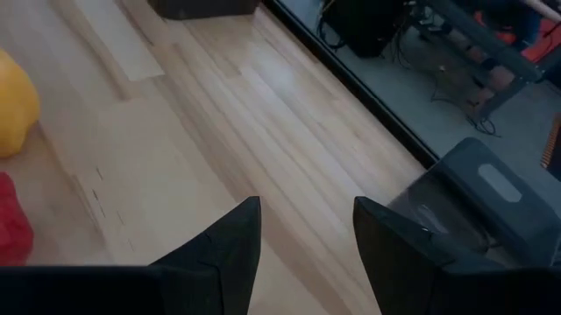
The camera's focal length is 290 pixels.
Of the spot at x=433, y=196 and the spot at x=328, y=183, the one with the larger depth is the spot at x=433, y=196.
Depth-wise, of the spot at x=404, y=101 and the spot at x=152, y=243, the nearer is the spot at x=152, y=243.
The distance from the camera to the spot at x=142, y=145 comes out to 27.9 cm.
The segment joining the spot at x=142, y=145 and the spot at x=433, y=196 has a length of 36.7 cm.
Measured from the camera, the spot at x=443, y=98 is 239.3 cm away.
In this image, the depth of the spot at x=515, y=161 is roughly 221.7 cm.
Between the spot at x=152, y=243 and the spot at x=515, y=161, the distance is 277.2 cm.
